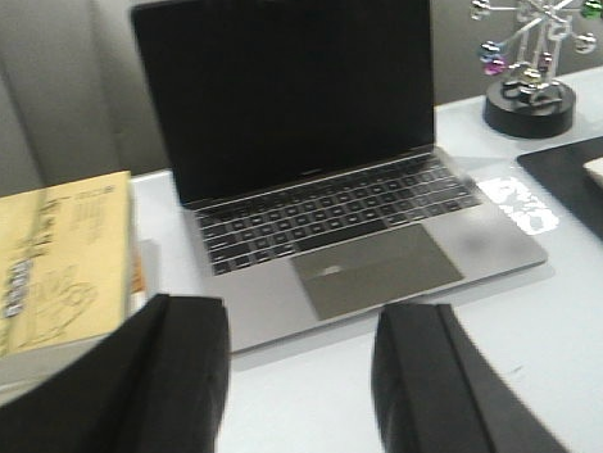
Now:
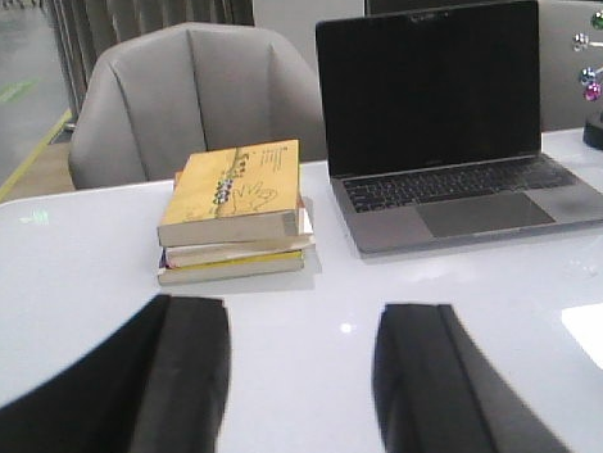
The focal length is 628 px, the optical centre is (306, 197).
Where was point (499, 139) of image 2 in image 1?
[389, 136]
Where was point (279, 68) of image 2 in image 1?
[105, 22]
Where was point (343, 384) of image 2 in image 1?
out of view
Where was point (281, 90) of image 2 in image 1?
[113, 54]
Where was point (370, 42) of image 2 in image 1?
[213, 30]
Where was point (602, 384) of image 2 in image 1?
out of view
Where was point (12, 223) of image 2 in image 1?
out of view
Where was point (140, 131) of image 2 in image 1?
out of view
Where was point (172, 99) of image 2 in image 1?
out of view
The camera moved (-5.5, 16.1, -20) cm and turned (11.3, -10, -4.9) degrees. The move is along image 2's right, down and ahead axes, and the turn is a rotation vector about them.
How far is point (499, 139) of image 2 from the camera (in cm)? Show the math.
Match in image 1: (389, 136)
Lens distortion: small
With the camera's turn undone = (389, 136) rotated by (-11.3, 10, 4.9) degrees = (505, 273)
Disparity in y = 273 − 139 = 134 px
Pixels from centre = 273 − 197 = 76 px
Depth = (focal length × move down − pixels from centre × move ahead) / disparity = (628 × 16.1 − 76 × (-20)) / 134 = (10110.8 − (-1520)) / 134 = 11630.8 / 134 = 86.8 cm
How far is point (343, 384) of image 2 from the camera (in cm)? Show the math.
Match in image 1: out of view, so can't triangulate
Estimated depth ≈ 49.6 cm
